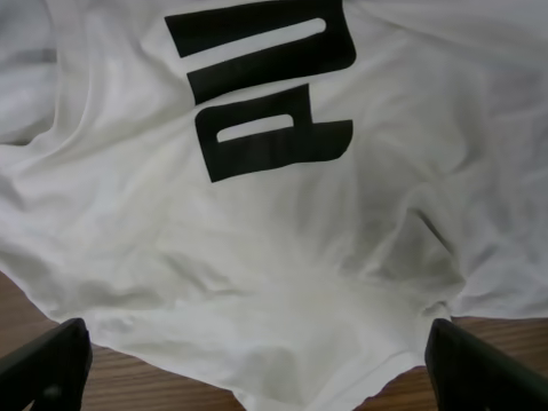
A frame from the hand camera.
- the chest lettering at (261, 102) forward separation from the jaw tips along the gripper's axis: 0.13 metres.
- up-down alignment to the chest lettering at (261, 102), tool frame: 0.03 metres up.
